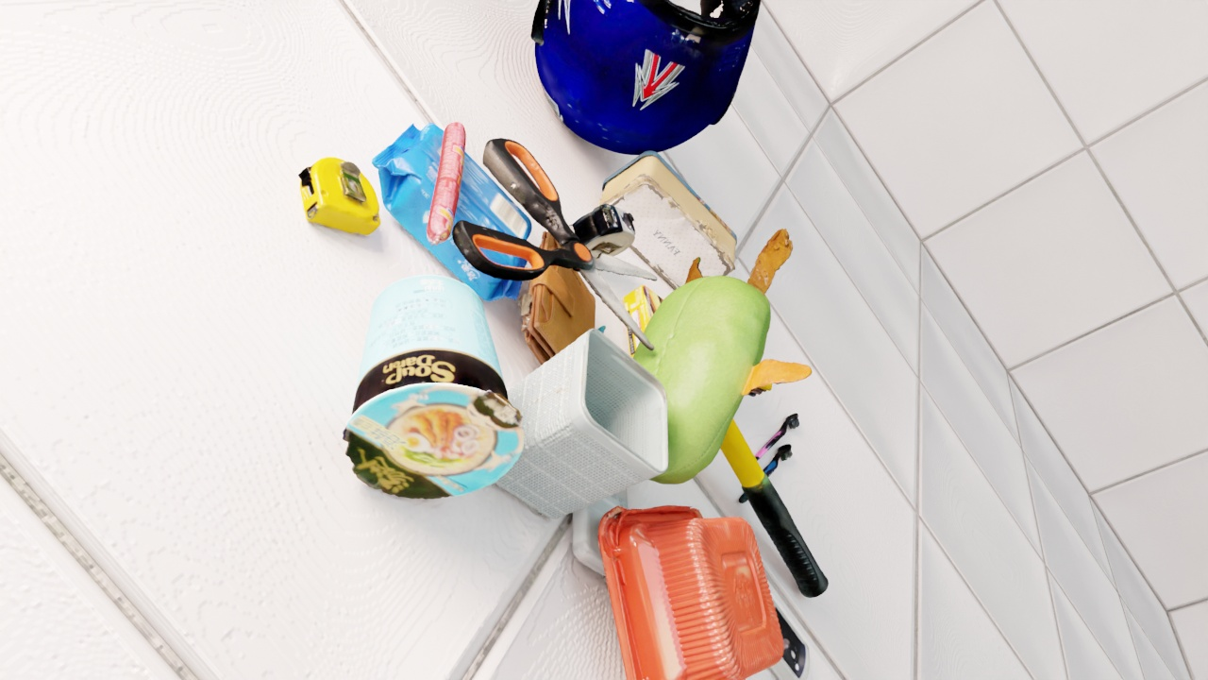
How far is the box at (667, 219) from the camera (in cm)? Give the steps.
Opposite edges: (624, 166), (726, 274)
True size across the view ≈ 17.3 cm
Size in pixels = √((726 − 624)² + (274 − 166)²) = 149 px
Focal length ≈ 870 px
Depth = focal length × true size ÷ size in pixels = 870 × 17.3 ÷ 149 = 101.0 cm
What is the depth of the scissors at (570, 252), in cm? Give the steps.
Opposite edges: (454, 243), (641, 329)
True size across the view ≈ 17.0 cm
Size in pixels = √((641 − 454)² + (329 − 243)²) = 206 px
Depth = focal length × true size ÷ size in pixels = 870 × 17.0 ÷ 206 = 71.8 cm
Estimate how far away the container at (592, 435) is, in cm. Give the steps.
Opposite edges: (585, 332), (584, 508)
True size across the view ≈ 13.1 cm
Size in pixels = √((585 − 584)² + (508 − 332)²) = 176 px
Depth = focal length × true size ÷ size in pixels = 870 × 13.1 ÷ 176 = 64.8 cm
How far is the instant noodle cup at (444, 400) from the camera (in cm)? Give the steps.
Opposite edges: (433, 275), (433, 498)
True size across the view ≈ 14.6 cm
Size in pixels = 498 − 275 = 223 px
Depth = focal length × true size ÷ size in pixels = 870 × 14.6 ÷ 223 = 57.0 cm
